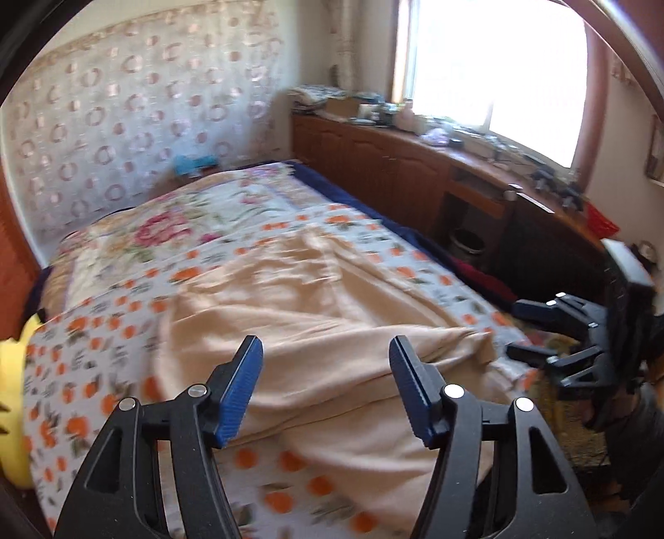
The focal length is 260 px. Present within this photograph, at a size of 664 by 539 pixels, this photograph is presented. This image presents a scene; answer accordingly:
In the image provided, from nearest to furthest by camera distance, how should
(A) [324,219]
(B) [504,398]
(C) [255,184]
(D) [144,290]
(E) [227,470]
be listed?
1. (E) [227,470]
2. (B) [504,398]
3. (D) [144,290]
4. (A) [324,219]
5. (C) [255,184]

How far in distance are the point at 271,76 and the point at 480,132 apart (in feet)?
5.239

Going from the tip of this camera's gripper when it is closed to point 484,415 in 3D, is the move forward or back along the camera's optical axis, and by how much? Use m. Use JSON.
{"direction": "back", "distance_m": 0.069}

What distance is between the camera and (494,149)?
109.8 cm

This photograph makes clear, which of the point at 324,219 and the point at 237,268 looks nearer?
the point at 237,268

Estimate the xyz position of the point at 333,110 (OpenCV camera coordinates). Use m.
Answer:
(0.058, -1.219, 1.567)

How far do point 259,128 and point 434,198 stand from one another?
1459mm

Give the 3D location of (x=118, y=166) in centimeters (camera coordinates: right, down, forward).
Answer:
(-146.9, -80.1, 125.0)

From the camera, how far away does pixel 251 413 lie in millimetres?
176

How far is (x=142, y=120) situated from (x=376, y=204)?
1.773 meters

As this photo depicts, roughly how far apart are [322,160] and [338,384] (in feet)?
6.285

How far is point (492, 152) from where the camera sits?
3.704ft

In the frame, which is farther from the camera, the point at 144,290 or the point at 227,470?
the point at 144,290

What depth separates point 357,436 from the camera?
0.619 feet

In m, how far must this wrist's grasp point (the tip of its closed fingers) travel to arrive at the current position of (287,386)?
0.088

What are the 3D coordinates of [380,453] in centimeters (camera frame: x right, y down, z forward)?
(4.6, 14.7, 17.7)

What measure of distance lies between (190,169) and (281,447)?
6.242 feet

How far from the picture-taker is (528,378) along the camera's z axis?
22.5cm

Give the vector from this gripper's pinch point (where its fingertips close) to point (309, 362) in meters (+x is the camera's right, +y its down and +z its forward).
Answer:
(-0.013, 0.035, 0.076)

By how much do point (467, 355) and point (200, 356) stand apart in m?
0.261

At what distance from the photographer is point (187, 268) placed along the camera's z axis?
32.9 centimetres

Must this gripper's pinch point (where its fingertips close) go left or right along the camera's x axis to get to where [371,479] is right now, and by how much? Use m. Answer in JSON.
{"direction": "right", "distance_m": 0.038}

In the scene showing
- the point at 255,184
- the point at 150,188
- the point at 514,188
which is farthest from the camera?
the point at 150,188

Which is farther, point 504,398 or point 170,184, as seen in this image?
point 170,184

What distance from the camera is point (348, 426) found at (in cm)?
19.5

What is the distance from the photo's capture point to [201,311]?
0.830 feet

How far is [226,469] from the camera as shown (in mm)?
156
